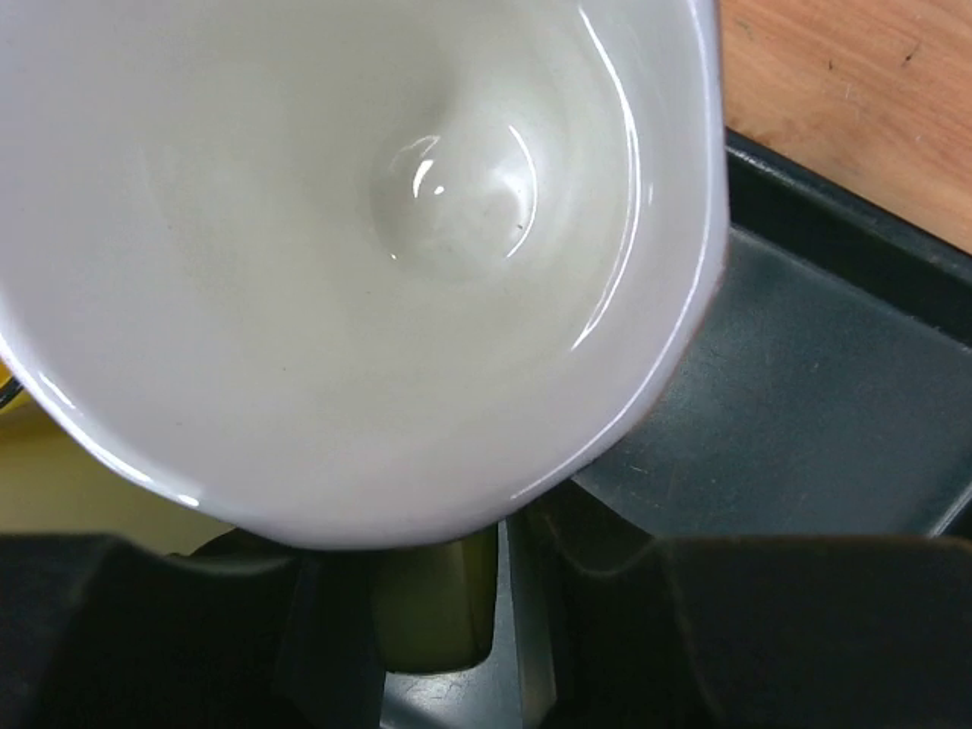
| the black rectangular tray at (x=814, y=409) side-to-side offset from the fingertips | right by 10.3 cm |
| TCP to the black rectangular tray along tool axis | 1.7 cm |
